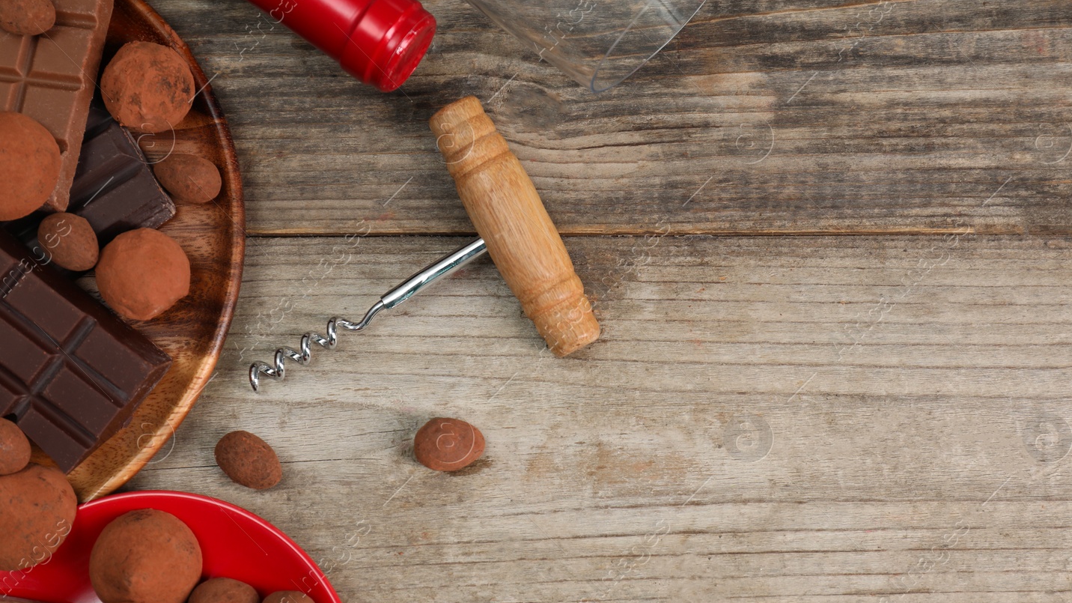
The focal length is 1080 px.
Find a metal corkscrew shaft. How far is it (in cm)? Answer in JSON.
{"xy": [379, 306], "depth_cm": 36.8}
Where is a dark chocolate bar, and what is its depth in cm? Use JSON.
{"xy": [117, 185], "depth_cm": 36.2}
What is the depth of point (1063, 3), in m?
0.396
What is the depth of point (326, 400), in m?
0.386
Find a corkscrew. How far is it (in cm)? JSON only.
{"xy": [498, 234], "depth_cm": 35.9}
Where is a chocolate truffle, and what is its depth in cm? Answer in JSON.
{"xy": [147, 562], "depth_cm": 33.9}
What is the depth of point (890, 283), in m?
0.389
